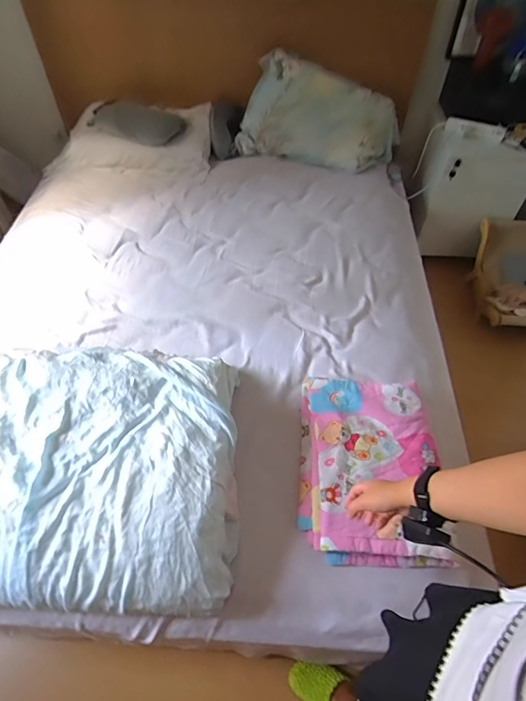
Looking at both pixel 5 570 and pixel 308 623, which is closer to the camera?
pixel 5 570

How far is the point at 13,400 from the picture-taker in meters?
0.919

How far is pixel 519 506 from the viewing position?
0.443 meters

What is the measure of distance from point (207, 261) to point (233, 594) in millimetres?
1052

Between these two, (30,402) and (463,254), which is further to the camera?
(463,254)

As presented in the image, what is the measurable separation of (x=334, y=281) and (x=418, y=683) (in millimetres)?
1129

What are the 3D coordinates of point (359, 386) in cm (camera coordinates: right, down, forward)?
(25.8, 9.7, 114.6)

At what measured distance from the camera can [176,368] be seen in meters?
1.005

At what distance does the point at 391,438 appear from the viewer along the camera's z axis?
3.521 feet

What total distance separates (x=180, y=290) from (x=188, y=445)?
70.1cm

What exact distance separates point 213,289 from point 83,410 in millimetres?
669

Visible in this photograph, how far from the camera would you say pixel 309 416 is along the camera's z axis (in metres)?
1.140

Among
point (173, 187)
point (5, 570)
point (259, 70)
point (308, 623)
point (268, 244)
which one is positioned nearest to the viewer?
point (5, 570)

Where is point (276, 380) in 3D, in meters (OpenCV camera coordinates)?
(0.039, 0.086, 1.228)

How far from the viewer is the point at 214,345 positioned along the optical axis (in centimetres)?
132.5

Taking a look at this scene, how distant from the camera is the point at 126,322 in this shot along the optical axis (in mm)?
1368

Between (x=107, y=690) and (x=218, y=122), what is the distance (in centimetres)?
218.8

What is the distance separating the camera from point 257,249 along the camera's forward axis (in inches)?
63.41

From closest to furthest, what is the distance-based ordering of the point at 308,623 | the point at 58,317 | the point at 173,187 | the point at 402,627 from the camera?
1. the point at 402,627
2. the point at 308,623
3. the point at 58,317
4. the point at 173,187

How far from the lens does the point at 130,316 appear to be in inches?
54.57

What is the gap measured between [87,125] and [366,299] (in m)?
1.581

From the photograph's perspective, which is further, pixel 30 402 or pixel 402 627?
pixel 30 402

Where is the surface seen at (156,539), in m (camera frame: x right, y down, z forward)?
(-0.205, 0.363, 0.827)
